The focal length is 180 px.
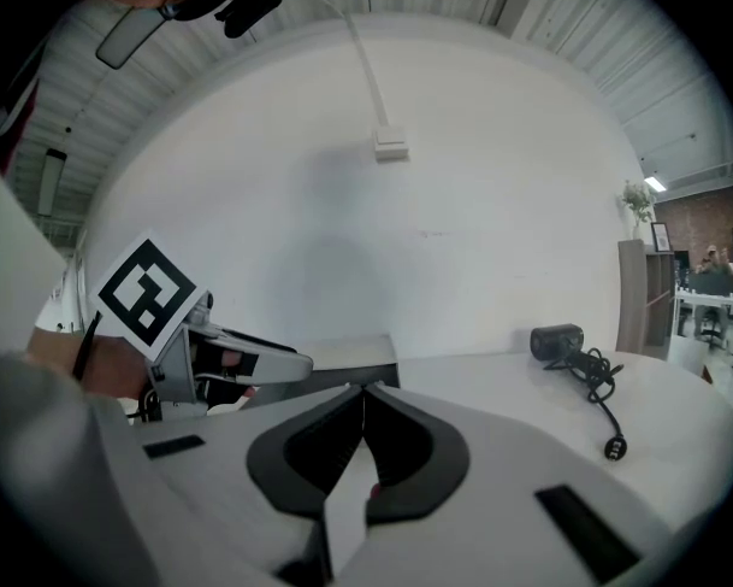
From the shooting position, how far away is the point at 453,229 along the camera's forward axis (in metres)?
0.423

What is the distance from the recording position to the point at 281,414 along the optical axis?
68mm

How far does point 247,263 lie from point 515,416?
67.4cm

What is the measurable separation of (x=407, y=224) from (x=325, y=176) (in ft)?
0.841

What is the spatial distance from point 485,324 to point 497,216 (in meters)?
0.292

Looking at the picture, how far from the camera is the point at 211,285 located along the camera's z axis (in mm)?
487

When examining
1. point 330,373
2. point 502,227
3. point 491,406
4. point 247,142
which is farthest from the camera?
point 247,142

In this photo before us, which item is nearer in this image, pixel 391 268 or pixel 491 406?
pixel 491 406

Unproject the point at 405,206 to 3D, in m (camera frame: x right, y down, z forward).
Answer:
(0.097, -0.217, 0.429)

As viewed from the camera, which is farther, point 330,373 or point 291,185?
point 291,185

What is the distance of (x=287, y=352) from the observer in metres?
0.168

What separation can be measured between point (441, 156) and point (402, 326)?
471mm

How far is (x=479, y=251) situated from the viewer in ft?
1.380

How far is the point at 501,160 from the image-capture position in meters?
0.397

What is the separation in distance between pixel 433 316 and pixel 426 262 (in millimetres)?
135

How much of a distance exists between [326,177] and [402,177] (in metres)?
0.201

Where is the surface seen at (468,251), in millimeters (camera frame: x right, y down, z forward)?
(258, -107, 423)

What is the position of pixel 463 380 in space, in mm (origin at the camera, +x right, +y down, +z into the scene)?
(188, 167, 310)

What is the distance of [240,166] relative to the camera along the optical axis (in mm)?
457

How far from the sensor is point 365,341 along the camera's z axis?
1.375ft

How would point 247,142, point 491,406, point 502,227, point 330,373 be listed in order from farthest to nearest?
1. point 247,142
2. point 502,227
3. point 330,373
4. point 491,406

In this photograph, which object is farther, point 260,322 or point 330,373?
point 260,322

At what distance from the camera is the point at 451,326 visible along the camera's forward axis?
43.6 cm
